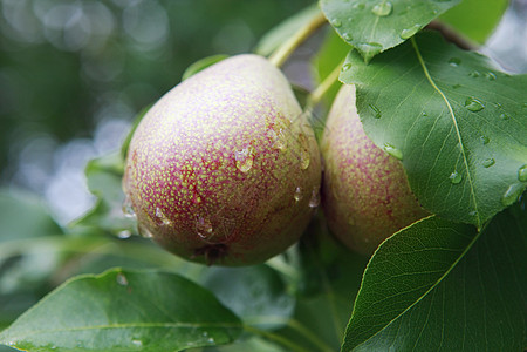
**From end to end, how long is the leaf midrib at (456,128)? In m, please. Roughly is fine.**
0.06 meters or so.

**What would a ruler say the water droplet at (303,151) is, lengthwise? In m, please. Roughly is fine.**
I'd guess 0.01 meters.

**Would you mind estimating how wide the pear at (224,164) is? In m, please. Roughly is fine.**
Somewhere near 0.06 meters.

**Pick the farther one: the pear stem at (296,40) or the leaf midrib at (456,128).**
The pear stem, it's more distant.

